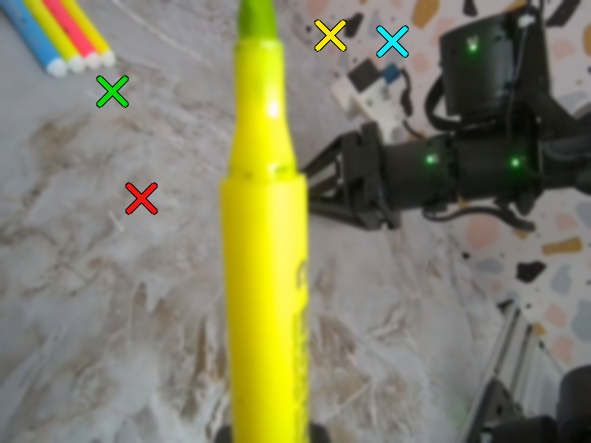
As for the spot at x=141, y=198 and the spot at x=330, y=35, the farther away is the spot at x=330, y=35.
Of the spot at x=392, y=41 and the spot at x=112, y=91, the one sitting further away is the spot at x=392, y=41.
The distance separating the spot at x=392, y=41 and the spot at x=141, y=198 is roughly 0.553m.
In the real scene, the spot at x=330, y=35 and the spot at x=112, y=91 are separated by 0.517m, point to point.
